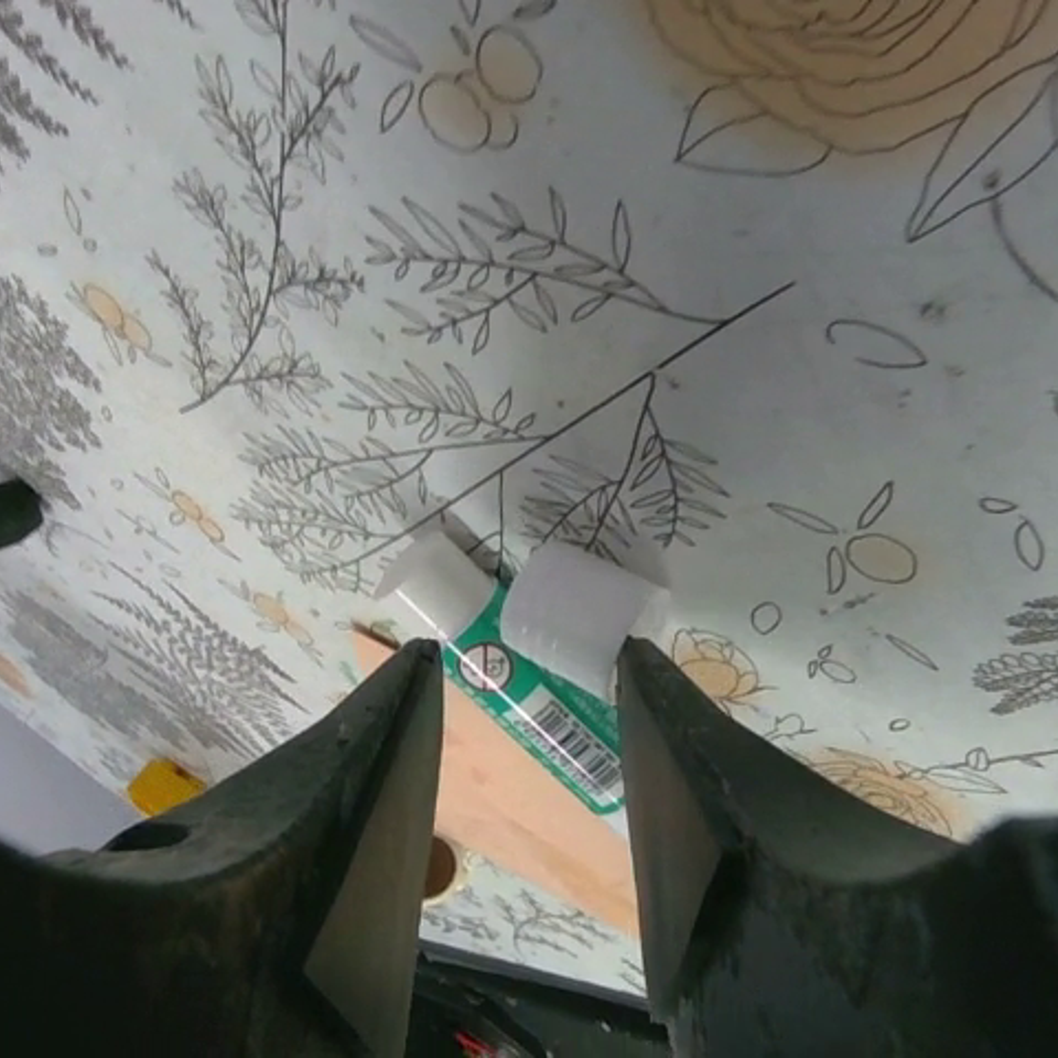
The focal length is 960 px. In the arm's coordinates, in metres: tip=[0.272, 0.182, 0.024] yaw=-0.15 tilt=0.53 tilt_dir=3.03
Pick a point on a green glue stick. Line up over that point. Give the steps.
Green glue stick: at (560, 721)
Where the gripper would land: (570, 596)
Error right in the image ≈ 0.002 m
Error up in the image ≈ -0.029 m
Image right, in the arm's axes = (cos(yaw), sin(yaw)) = (cos(-0.15), sin(-0.15)) = (0.989, -0.149)
Image up, in the arm's axes = (-sin(yaw), cos(yaw)) = (0.149, 0.989)
Move = error right × image right + error up × image up = 0.002 × (0.989, -0.149) + (-0.029) × (0.149, 0.989) = (-0.002, -0.029) m
Target = tip + move = (0.272, 0.182) + (-0.002, -0.029) = (0.270, 0.153) m
Length of the move = √((-0.002)² + (-0.029)²) = 0.029 m
Lined up to begin with (within 0.02 m)? 0.029 ≥ 0.02, so no
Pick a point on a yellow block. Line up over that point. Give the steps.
Yellow block: at (164, 772)
Where the gripper would land: (570, 596)
Error right in the image ≈ -0.225 m
Error up in the image ≈ -0.312 m
Image right, in the arm's axes = (cos(yaw), sin(yaw)) = (cos(-0.15), sin(-0.15)) = (0.989, -0.149)
Image up, in the arm's axes = (-sin(yaw), cos(yaw)) = (0.149, 0.989)
Move = error right × image right + error up × image up = -0.225 × (0.989, -0.149) + (-0.312) × (0.149, 0.989) = (-0.269, -0.275) m
Target = tip + move = (0.272, 0.182) + (-0.269, -0.275) = (0.003, -0.093) m
Length of the move = √((-0.269)² + (-0.275)²) = 0.385 m
Lined up to begin with (within 0.02 m)? 0.385 ≥ 0.02, so no
